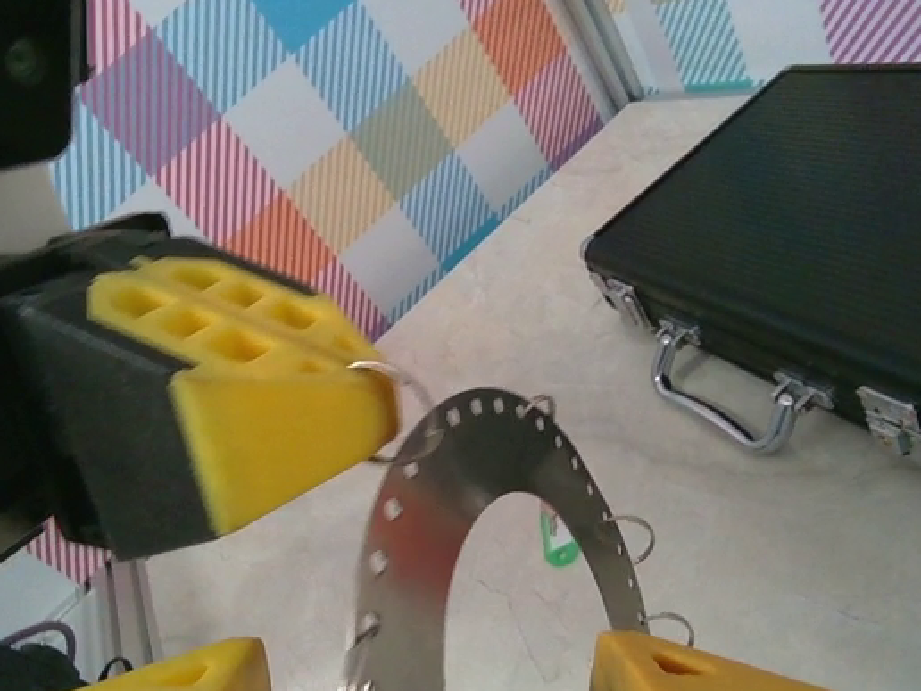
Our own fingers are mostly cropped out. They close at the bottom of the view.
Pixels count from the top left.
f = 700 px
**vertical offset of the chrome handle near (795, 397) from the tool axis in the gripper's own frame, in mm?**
down: 76 mm

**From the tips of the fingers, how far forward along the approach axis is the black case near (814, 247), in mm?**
292 mm

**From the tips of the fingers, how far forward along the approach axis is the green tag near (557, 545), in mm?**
264 mm

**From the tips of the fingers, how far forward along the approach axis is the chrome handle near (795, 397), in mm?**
249 mm

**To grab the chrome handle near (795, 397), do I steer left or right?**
right

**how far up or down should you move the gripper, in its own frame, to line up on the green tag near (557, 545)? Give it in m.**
down: 0.18 m

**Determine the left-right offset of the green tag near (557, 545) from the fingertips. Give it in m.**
right: 0.08 m

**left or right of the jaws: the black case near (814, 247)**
right

